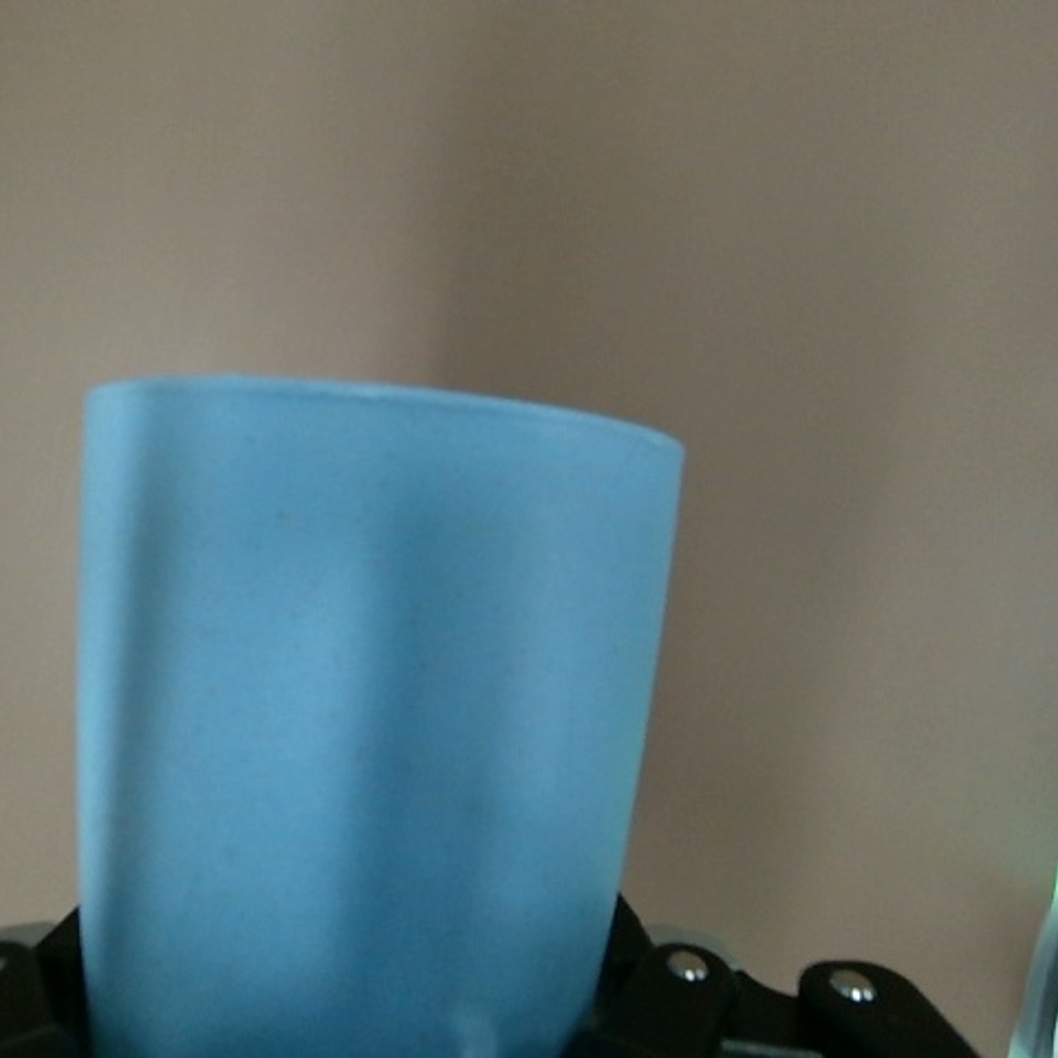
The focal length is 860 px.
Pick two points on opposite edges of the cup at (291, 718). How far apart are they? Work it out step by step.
Physical span ≈ 10.0 cm
Opposite edges: (80, 716), (645, 723)
Span in pixels = √((645 − 80)² + (723 − 716)²) = 565 px
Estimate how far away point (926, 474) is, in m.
0.519
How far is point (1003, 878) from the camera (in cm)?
54.5
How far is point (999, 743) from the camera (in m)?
0.538
